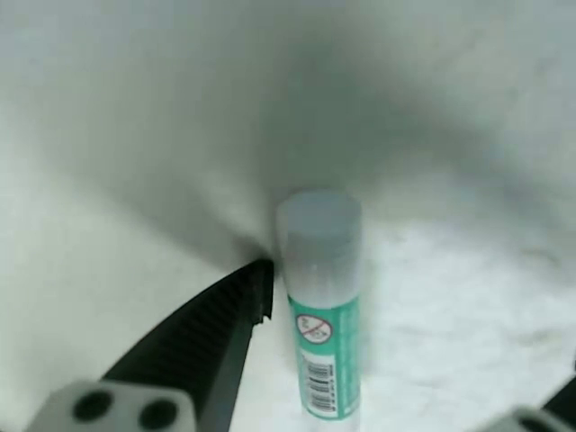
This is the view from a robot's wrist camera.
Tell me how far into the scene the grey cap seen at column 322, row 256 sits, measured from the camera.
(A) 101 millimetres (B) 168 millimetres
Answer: (A) 101 millimetres
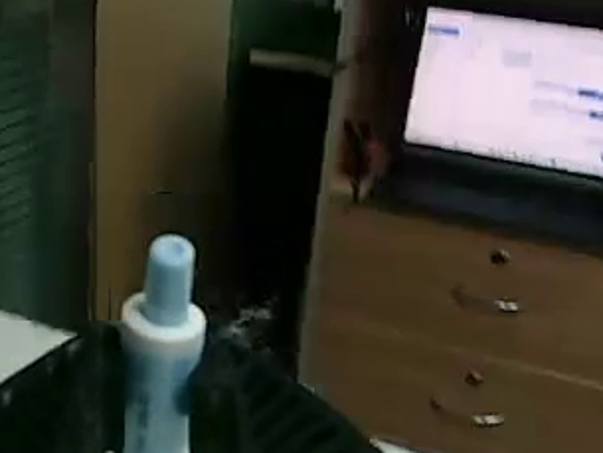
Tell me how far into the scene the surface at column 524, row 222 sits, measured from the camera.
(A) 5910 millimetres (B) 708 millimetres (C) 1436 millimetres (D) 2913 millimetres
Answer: (C) 1436 millimetres
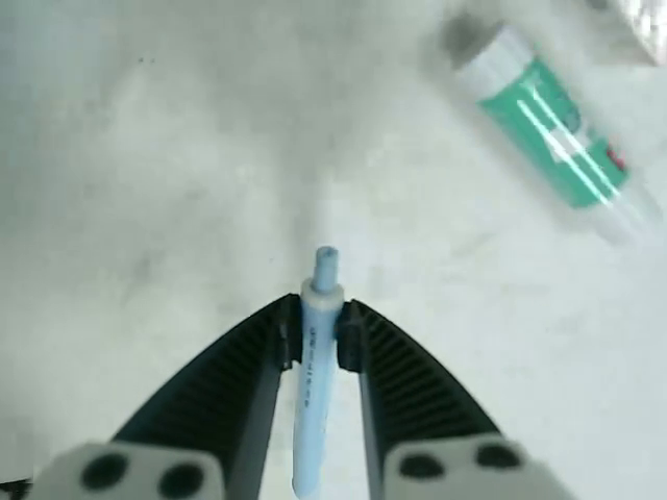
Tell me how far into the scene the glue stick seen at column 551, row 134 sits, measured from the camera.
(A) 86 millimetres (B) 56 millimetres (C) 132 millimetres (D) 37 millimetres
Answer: (C) 132 millimetres
